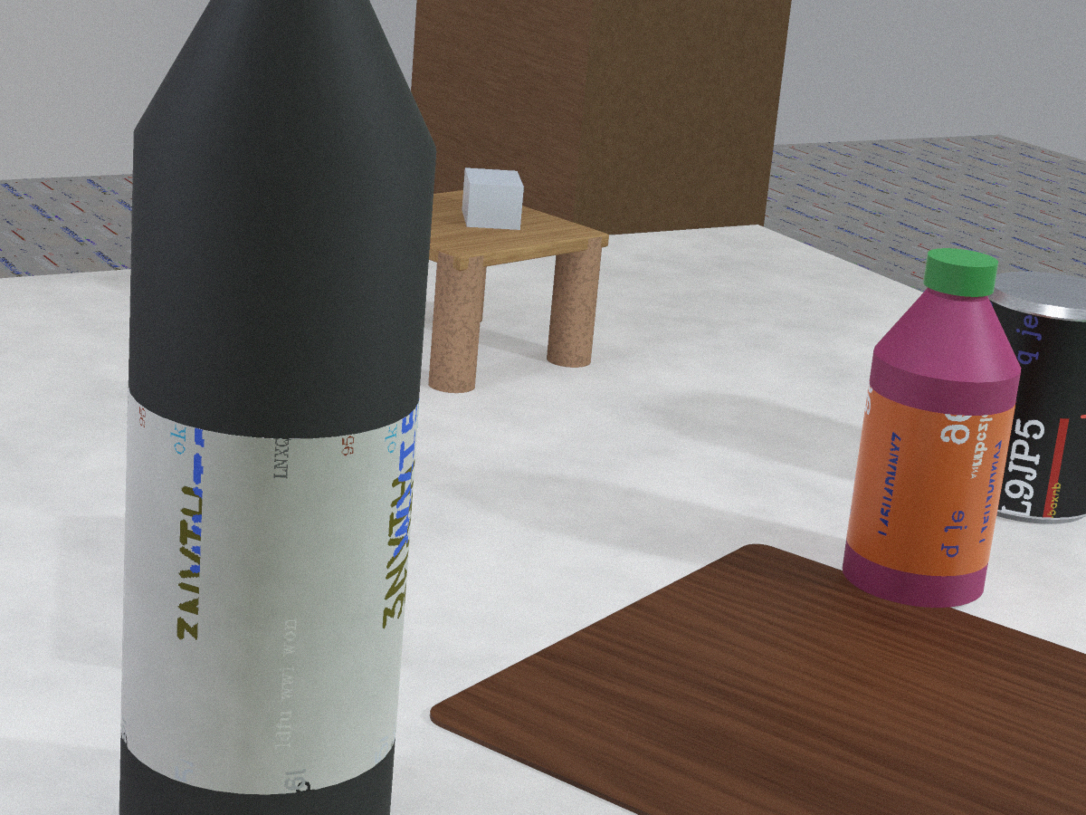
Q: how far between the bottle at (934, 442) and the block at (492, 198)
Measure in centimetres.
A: 36.5
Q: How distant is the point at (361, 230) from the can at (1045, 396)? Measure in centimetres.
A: 50.5
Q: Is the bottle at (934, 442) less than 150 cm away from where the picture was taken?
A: Yes.
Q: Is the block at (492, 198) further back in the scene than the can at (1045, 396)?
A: Yes.
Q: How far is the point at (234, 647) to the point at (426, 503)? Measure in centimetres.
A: 36.1
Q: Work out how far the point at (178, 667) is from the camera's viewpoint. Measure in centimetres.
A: 61.6
